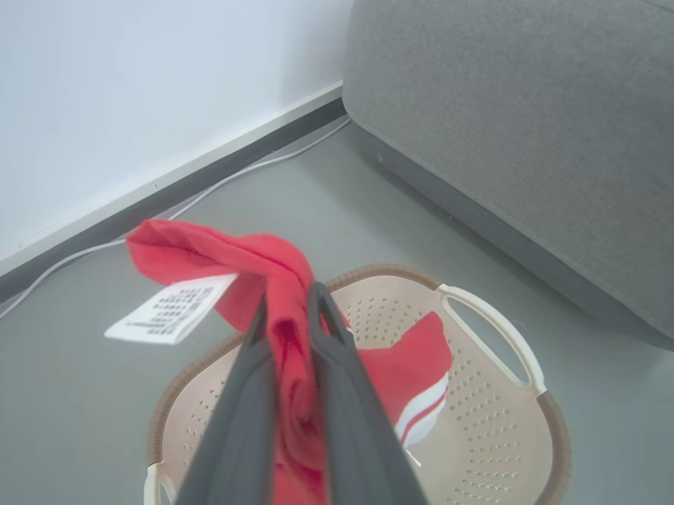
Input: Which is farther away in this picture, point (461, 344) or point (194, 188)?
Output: Point (194, 188)
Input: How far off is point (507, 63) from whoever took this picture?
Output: Approx. 0.322 m
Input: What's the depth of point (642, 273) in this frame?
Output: Approx. 0.321 m
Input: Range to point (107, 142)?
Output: Approx. 0.441 m
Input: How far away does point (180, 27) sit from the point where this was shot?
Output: Approx. 0.414 m
